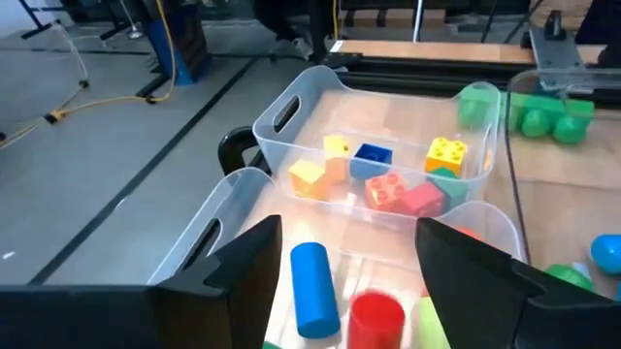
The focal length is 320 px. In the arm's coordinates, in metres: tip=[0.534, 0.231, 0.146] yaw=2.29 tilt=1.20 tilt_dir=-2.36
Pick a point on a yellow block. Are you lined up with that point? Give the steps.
Yellow block: pixel (447, 150)
Spot straight below the gripper: below the image
Offset right in the image ~ 0.107 m
Offset up in the image ~ 0.184 m
Image right, in the arm's axes = (cos(yaw), sin(yaw)) = (cos(2.29), sin(2.29)) = (-0.659, 0.752)
Image up, in the arm's axes = (-sin(yaw), cos(yaw)) = (-0.752, -0.659)
Move = offset right * image right + offset up * image up = 0.107 * (-0.659, 0.752) + 0.184 * (-0.752, -0.659) = (-0.209, -0.041) m
New position = tip + move = (0.534, 0.231) + (-0.209, -0.041) = (0.325, 0.190) m
Distance to move = sqrt((-0.209)**2 + (-0.041)**2) = 0.213 m
Lined up (within 0.02 m)? 0.213 >= 0.02, so no
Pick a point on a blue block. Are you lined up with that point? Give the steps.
Blue block: pixel (317, 320)
Spot straight below the gripper: below the image
Offset right in the image ~ -0.024 m
Offset up in the image ~ 0.022 m
Image right, in the arm's axes = (cos(yaw), sin(yaw)) = (cos(2.29), sin(2.29)) = (-0.659, 0.752)
Image up, in the arm's axes = (-sin(yaw), cos(yaw)) = (-0.752, -0.659)
Move = offset right * image right + offset up * image up = -0.024 * (-0.659, 0.752) + 0.022 * (-0.752, -0.659) = (-0.001, -0.033) m
New position = tip + move = (0.534, 0.231) + (-0.001, -0.033) = (0.533, 0.198) m
Distance to move = sqrt((-0.001)**2 + (-0.033)**2) = 0.033 m
Lined up (within 0.02 m)? 0.033 >= 0.02, so no
